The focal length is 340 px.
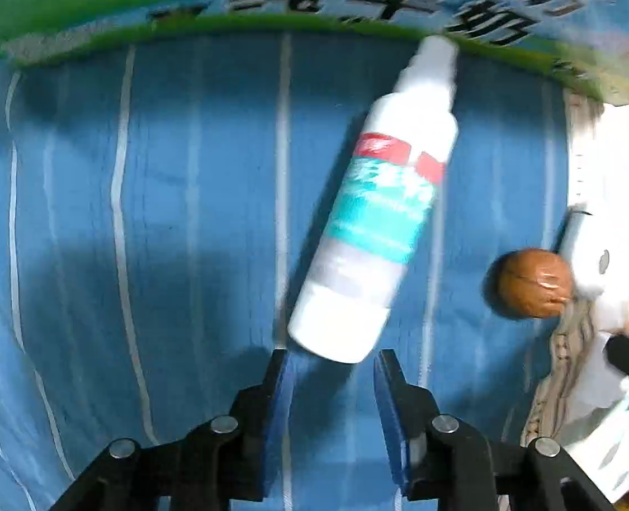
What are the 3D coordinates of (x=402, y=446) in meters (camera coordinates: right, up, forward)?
(0.020, -0.045, 0.070)

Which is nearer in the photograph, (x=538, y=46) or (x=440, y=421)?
(x=440, y=421)

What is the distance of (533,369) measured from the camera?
17.1 centimetres

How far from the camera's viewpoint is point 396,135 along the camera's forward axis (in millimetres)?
118

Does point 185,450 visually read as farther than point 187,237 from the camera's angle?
No

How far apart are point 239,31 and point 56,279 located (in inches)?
5.10

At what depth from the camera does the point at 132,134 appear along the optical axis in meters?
0.116

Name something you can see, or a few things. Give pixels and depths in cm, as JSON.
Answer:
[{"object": "white spray bottle", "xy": [376, 219], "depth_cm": 12.1}, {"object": "brown walnut", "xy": [533, 291], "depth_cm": 13.9}, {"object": "blue striped cloth", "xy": [105, 225], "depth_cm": 12.1}]

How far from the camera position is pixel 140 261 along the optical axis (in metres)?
0.127

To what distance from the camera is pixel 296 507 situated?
162 millimetres

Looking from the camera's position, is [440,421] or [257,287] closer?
[440,421]

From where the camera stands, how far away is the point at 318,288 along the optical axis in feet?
0.418

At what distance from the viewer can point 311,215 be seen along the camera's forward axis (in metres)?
0.136

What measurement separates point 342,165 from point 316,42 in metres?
0.054

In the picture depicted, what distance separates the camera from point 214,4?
0.089m

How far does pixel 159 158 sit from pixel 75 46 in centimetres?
6.4

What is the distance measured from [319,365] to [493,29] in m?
0.161

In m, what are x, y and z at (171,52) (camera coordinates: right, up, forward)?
(-0.058, 0.082, 0.112)
